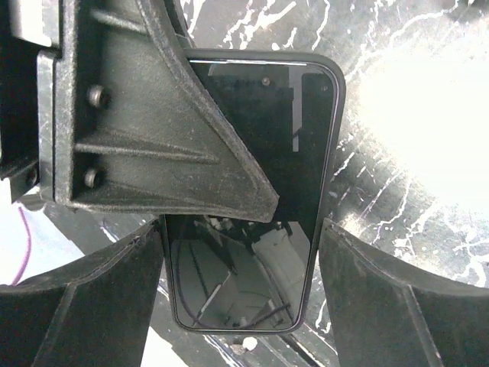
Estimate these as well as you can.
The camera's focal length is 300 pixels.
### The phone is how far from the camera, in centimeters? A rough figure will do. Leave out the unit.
15

